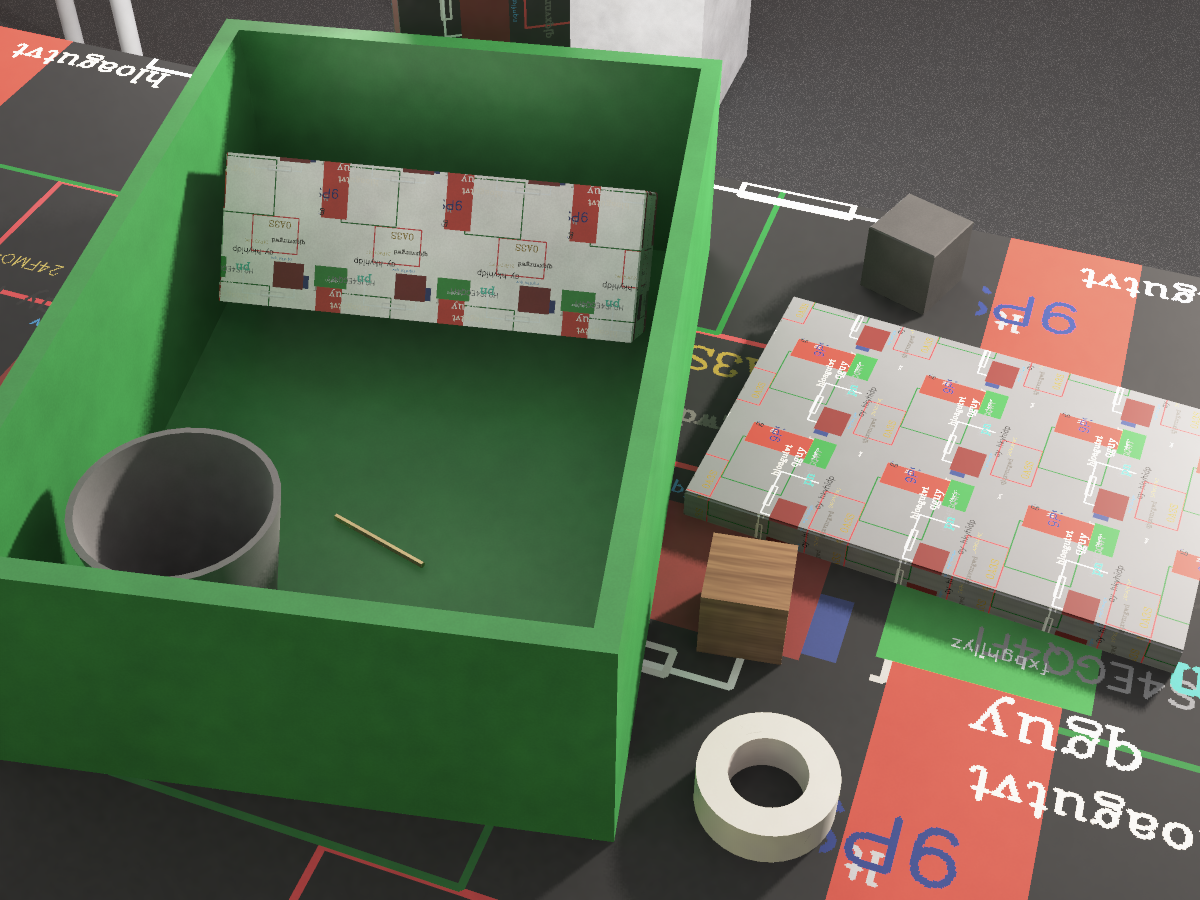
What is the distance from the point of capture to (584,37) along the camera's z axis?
7.785 feet

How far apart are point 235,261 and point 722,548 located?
28.6cm

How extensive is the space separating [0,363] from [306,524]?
0.207m

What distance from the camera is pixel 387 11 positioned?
273.6 centimetres

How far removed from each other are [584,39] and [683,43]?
0.518ft

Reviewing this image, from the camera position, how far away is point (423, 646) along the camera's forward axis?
0.542 m

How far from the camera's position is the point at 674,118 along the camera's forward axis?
81.2 cm

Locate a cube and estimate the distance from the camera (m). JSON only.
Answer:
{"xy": [746, 598], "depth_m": 0.654}

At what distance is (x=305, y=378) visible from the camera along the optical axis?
0.798 metres

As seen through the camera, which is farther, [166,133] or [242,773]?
[166,133]

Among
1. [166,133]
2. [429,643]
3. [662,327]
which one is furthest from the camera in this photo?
[166,133]

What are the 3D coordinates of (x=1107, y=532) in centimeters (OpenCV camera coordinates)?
(22.9, 3.7, 71.0)

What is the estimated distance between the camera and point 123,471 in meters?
0.657

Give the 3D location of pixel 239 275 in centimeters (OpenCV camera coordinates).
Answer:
(-17.7, -8.6, 77.3)

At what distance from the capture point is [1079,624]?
2.222 ft

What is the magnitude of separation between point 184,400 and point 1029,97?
2.062 meters

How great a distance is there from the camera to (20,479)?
2.052 ft

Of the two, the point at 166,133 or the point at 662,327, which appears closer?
the point at 662,327
